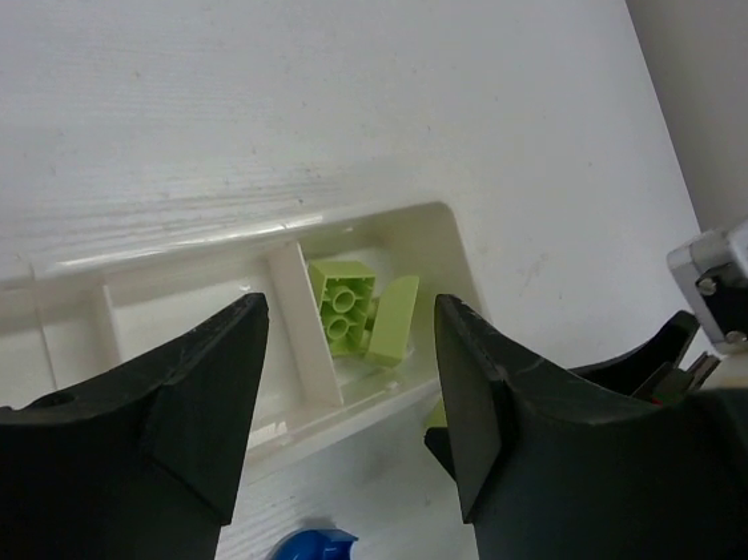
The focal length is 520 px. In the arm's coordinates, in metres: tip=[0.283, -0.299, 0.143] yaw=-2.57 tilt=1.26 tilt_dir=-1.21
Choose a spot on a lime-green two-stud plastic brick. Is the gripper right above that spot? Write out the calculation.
Lime-green two-stud plastic brick: pixel (341, 283)
Where the gripper would land: (218, 353)
Error right in the picture ≈ 0.053 m
Error up in the picture ≈ 0.036 m
Picture right, in the arm's axes = (cos(yaw), sin(yaw)) = (cos(-2.57), sin(-2.57)) = (-0.841, -0.541)
Picture up, in the arm's axes = (-sin(yaw), cos(yaw)) = (0.541, -0.841)
Move = error right × picture right + error up × picture up = 0.053 × (-0.841, -0.541) + 0.036 × (0.541, -0.841) = (-0.025, -0.059) m
New position = tip + move = (0.283, -0.299) + (-0.025, -0.059) = (0.258, -0.358) m
Distance to move = √((-0.025)² + (-0.059)²) = 0.064 m
Lined up (within 0.02 m)? 0.064 ≥ 0.02, so no
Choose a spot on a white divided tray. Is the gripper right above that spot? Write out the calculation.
White divided tray: pixel (33, 337)
Where the gripper would land: (218, 353)
Error right in the picture ≈ -0.080 m
Error up in the picture ≈ 0.001 m
Picture right, in the arm's axes = (cos(yaw), sin(yaw)) = (cos(-2.57), sin(-2.57)) = (-0.841, -0.541)
Picture up, in the arm's axes = (-sin(yaw), cos(yaw)) = (0.541, -0.841)
Move = error right × picture right + error up × picture up = -0.080 × (-0.841, -0.541) + 0.001 × (0.541, -0.841) = (0.068, 0.042) m
New position = tip + move = (0.283, -0.299) + (0.068, 0.042) = (0.351, -0.257) m
Distance to move = √(0.068² + 0.042²) = 0.080 m
Lined up (within 0.02 m)? 0.080 ≥ 0.02, so no
